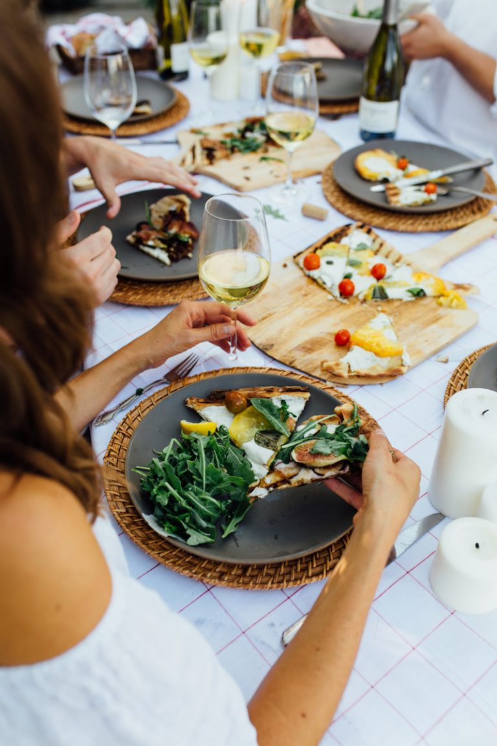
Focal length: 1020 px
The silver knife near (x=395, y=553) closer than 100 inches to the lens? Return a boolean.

true

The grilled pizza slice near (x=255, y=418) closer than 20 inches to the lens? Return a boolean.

false

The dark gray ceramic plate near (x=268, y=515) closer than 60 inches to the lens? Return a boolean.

true

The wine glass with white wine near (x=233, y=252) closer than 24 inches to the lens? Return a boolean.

false

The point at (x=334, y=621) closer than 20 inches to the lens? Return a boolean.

false

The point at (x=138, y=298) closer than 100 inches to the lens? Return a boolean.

true

